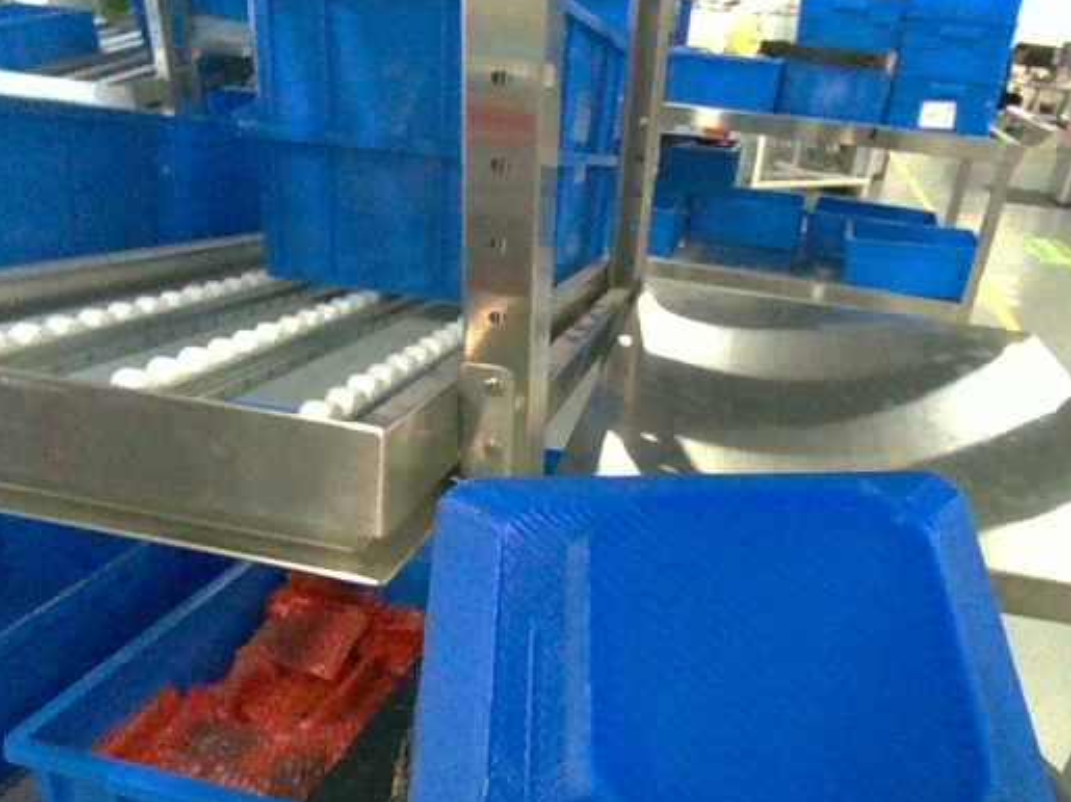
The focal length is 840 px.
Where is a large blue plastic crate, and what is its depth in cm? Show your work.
Pixel: (722, 715)
Edge pixels: (419, 709), (1024, 709)
Size in the image = 1024 - 419 = 605 px
True size: about 4.6 cm
Distance from the camera = focal length * true size / size in the image = 840 * 4.6 / 605 = 6.4 cm
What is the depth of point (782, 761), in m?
0.060
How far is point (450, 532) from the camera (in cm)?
6.8
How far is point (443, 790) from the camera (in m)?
0.061
